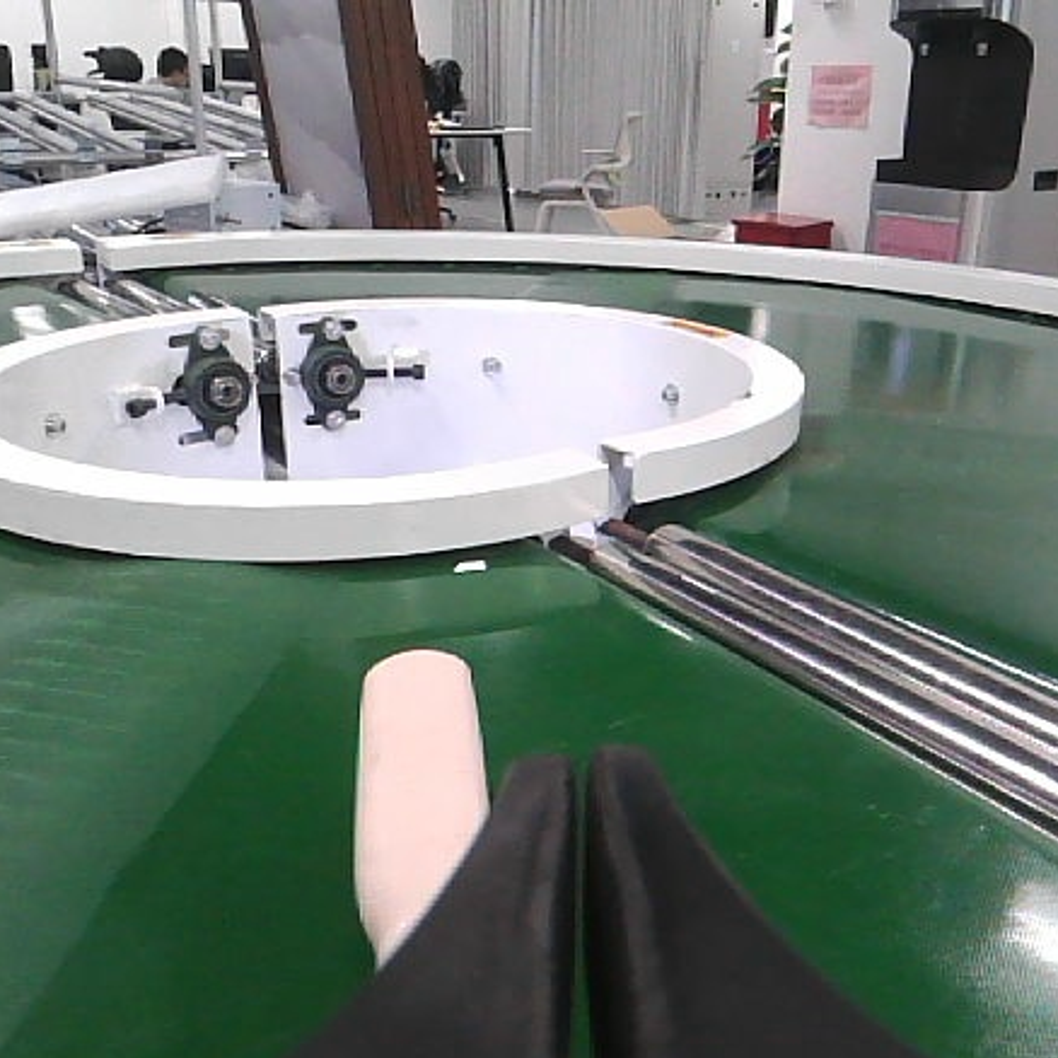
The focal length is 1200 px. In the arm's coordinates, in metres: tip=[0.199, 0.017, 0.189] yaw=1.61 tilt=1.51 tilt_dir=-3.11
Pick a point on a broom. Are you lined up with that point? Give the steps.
Broom: at (421, 769)
Spot straight below the gripper: below the image
Gap right in the image ~ -0.036 m
Gap up in the image ~ 0.206 m
Image right, in the arm's axes = (cos(yaw), sin(yaw)) = (cos(1.61), sin(1.61)) = (-0.039, 0.999)
Image up, in the arm's axes = (-sin(yaw), cos(yaw)) = (-0.999, -0.039)
Move = gap right * image right + gap up * image up = -0.036 * (-0.039, 0.999) + 0.206 * (-0.999, -0.039) = (-0.204, -0.044) m
New position = tip + move = (0.199, 0.017) + (-0.204, -0.044) = (-0.005, -0.027) m
Distance to move = sqrt((-0.204)**2 + (-0.044)**2) = 0.209 m
Lined up (within 0.02 m)? 0.209 >= 0.02, so no
